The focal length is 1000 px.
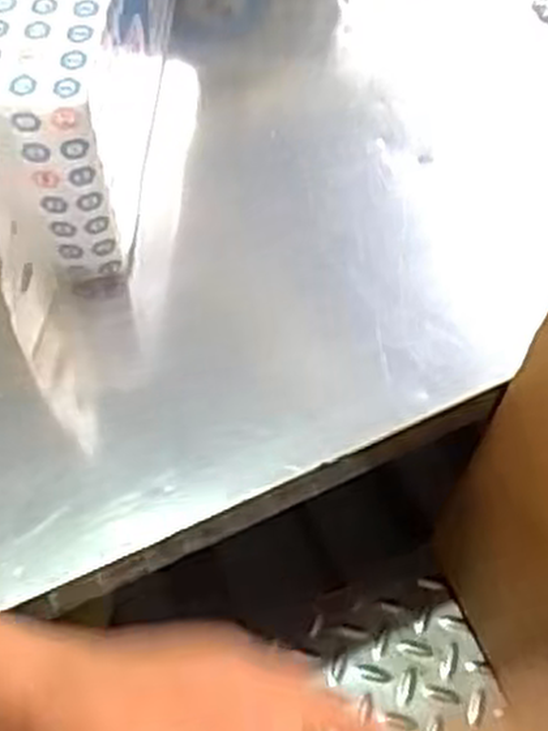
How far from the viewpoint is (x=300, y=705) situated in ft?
1.238

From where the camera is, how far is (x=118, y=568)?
0.587 m

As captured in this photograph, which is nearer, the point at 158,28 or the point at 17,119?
the point at 17,119

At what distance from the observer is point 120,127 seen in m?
0.618

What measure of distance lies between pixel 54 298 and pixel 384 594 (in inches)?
15.83

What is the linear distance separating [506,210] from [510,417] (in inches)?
6.23

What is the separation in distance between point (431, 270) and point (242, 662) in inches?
13.52

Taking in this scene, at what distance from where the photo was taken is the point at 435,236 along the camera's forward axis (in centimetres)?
67.3

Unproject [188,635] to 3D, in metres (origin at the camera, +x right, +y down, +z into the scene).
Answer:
(-0.032, 0.102, 0.398)

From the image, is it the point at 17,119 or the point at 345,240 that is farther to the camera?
the point at 345,240

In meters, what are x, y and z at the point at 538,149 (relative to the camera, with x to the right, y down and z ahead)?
(0.194, -0.158, 0.714)

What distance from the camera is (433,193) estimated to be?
2.278 feet

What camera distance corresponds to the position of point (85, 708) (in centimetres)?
37.3

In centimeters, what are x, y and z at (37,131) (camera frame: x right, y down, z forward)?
(-12.3, -12.2, 52.6)

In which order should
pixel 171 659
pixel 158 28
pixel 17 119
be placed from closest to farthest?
pixel 171 659 < pixel 17 119 < pixel 158 28

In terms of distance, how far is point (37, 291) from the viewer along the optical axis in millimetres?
641

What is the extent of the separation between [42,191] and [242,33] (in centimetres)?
43.9

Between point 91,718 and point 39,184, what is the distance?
304 millimetres

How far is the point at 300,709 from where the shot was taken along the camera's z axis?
37.7 centimetres

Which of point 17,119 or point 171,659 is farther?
point 17,119

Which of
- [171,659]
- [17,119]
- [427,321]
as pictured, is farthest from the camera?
[427,321]

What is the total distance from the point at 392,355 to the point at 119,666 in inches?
12.05

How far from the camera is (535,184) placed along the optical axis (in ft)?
2.295
